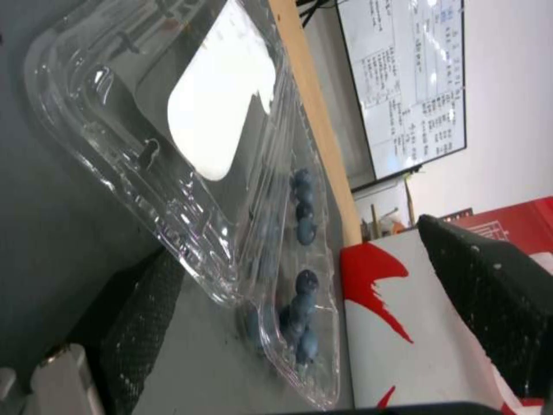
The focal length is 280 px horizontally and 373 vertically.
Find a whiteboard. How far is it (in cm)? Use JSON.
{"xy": [404, 44], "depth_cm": 231.1}
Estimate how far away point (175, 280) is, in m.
0.103
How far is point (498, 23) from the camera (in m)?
2.183
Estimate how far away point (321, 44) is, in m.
2.671
